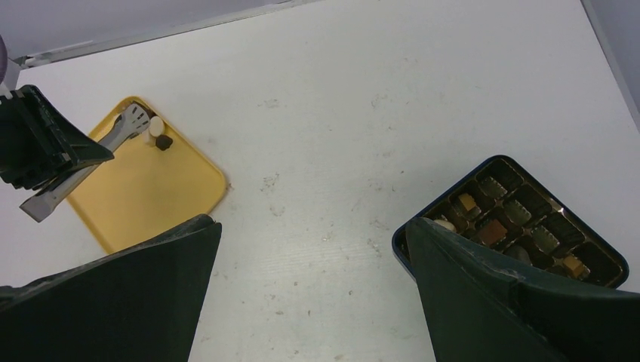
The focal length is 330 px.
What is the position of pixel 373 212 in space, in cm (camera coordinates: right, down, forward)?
(7.9, 4.5, 46.9)

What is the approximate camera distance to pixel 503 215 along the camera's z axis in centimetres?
40.6

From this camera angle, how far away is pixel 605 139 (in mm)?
436

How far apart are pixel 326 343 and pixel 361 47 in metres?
0.468

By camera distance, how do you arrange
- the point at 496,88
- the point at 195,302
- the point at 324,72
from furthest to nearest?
the point at 324,72
the point at 496,88
the point at 195,302

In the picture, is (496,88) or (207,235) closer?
(207,235)

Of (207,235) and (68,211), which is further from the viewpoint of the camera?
(68,211)

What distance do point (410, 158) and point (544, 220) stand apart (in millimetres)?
182

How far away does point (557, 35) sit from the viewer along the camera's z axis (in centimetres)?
49.7

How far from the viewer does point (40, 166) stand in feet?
1.164

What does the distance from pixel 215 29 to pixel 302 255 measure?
483mm

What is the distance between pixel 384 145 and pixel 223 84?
0.320 m

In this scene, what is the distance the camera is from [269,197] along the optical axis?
0.510 meters

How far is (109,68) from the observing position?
0.678 m

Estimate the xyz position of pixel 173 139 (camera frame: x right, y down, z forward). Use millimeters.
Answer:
(-256, -74, 581)

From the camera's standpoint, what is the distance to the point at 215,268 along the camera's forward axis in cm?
49.1

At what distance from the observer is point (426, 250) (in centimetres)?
12.6

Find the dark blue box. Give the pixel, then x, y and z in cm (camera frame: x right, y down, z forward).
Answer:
(529, 176), at (25.1, -0.4, 38.5)
